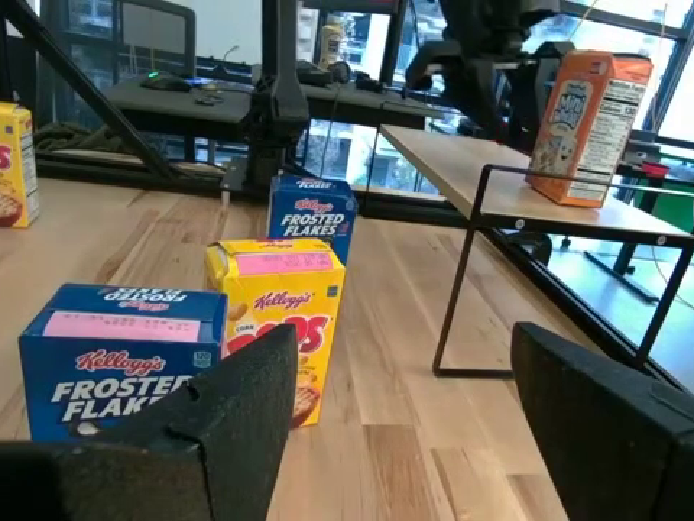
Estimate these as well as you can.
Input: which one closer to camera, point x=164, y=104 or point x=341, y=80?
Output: Point x=164, y=104.
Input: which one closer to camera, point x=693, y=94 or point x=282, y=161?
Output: Point x=282, y=161.
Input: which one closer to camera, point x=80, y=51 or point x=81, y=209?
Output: Point x=81, y=209.
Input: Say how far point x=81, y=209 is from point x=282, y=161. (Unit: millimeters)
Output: 280 millimetres.
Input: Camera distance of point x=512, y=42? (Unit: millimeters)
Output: 437 millimetres.
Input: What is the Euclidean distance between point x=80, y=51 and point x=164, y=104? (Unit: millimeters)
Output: 737 millimetres.
